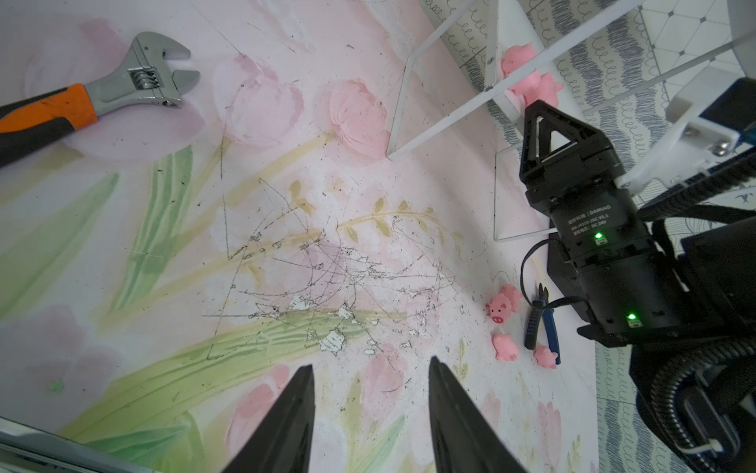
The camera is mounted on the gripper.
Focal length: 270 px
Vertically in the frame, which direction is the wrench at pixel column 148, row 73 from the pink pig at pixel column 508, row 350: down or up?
up
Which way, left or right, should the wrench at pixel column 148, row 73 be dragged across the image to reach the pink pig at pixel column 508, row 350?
right
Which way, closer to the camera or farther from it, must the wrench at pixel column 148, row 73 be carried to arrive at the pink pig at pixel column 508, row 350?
farther
